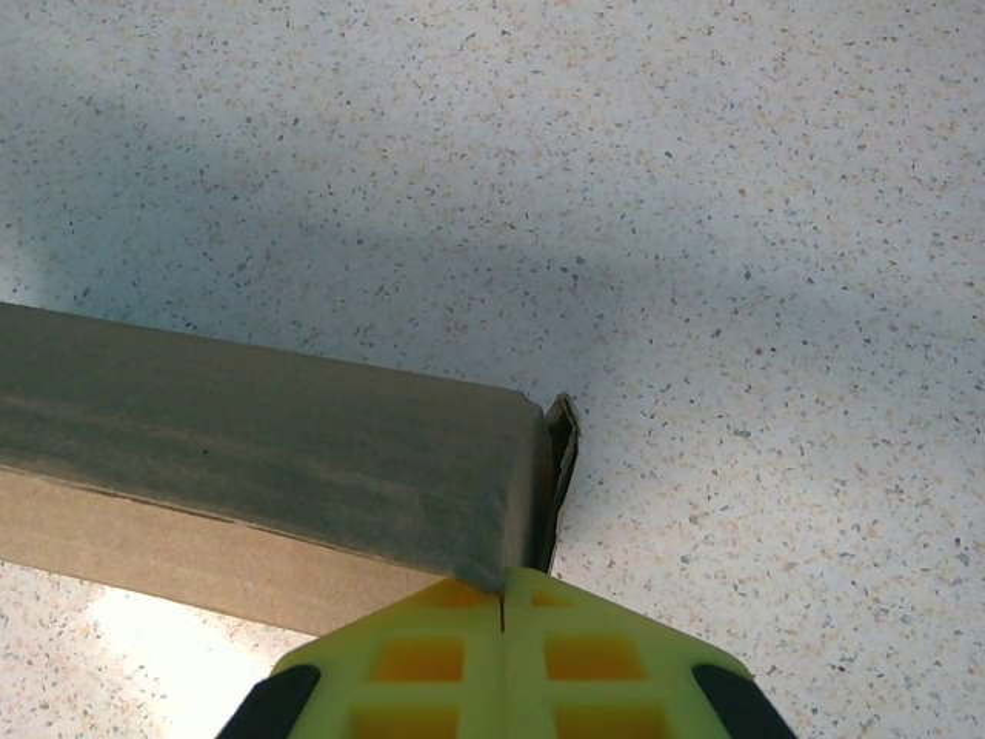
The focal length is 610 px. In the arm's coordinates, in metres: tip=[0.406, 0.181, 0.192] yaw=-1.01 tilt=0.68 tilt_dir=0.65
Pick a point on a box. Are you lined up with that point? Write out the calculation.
Box: pixel (282, 488)
Going straight down, the gripper lands at: (531, 541)
Offset right in the picture ≈ -0.032 m
Offset up in the picture ≈ 0.017 m
Picture right, in the arm's axes = (cos(yaw), sin(yaw)) = (cos(-1.01), sin(-1.01)) = (0.532, -0.847)
Picture up, in the arm's axes = (-sin(yaw), cos(yaw)) = (0.847, 0.532)
Move = offset right · picture right + offset up · picture up = -0.032 · (0.532, -0.847) + 0.017 · (0.847, 0.532) = (-0.003, 0.036) m
Goal = tip + move = (0.406, 0.181) + (-0.003, 0.036) = (0.403, 0.217) m
Distance to move = √((-0.003)² + 0.036²) = 0.036 m
Lined up (within 0.02 m)? 0.036 ≥ 0.02, so no
